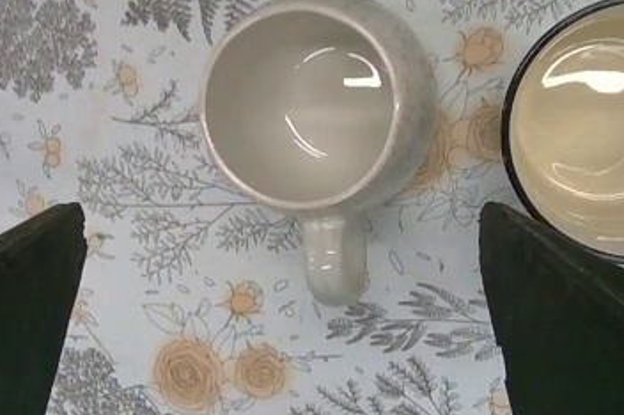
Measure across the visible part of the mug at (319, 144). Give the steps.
Physical size ≈ 8.7 cm
Edge pixels: (250, 196), (429, 62)
Apparent size = √((429 − 250)² + (196 − 62)²) = 224 px
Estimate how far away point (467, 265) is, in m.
0.329
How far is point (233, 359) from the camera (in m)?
0.366
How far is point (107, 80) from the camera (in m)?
0.377
